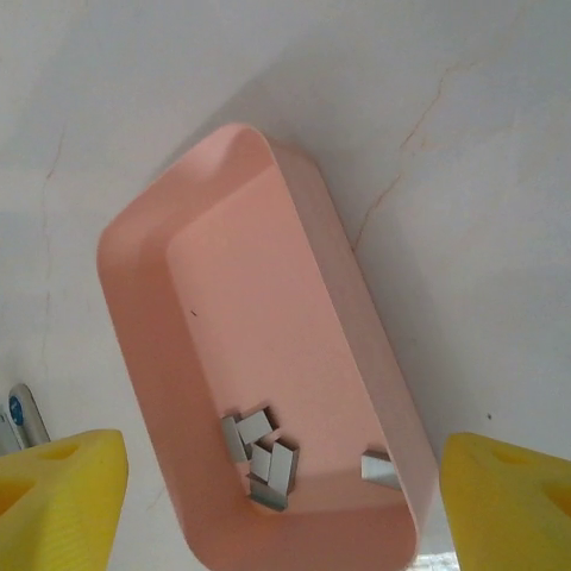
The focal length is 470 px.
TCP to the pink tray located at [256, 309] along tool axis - 0.143 metres
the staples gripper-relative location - 0.010 metres left, then 0.121 metres down, then 0.110 metres forward
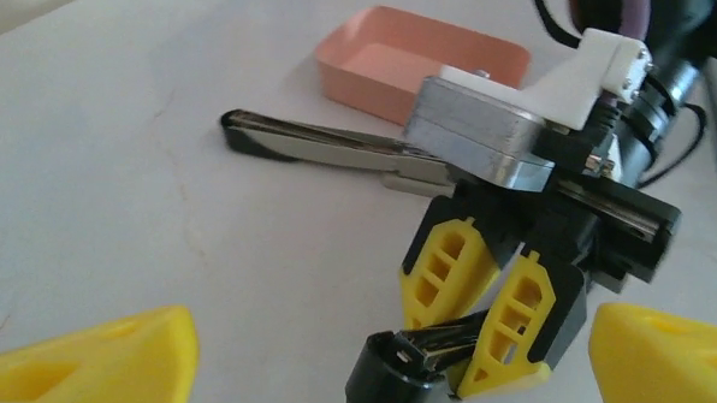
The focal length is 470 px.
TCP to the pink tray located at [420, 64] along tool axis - 0.419 metres
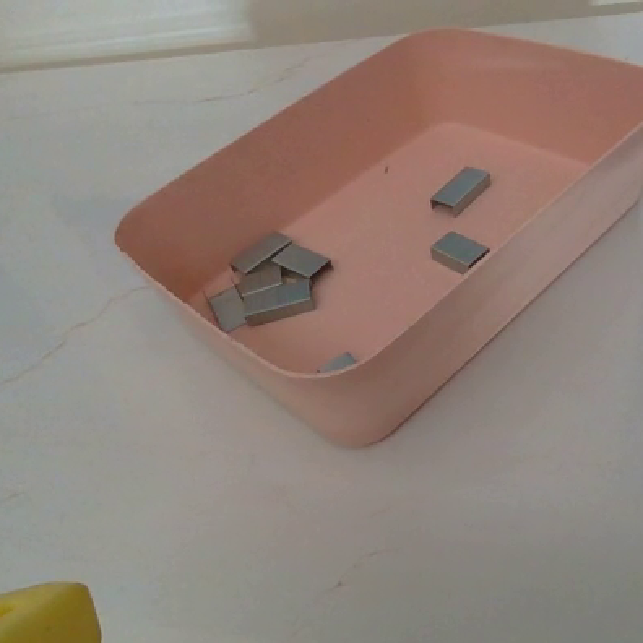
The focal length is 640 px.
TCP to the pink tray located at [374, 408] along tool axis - 0.093 metres
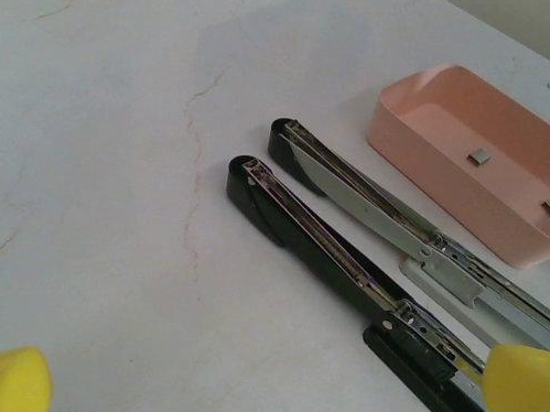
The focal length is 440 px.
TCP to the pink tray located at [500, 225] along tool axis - 0.202 metres
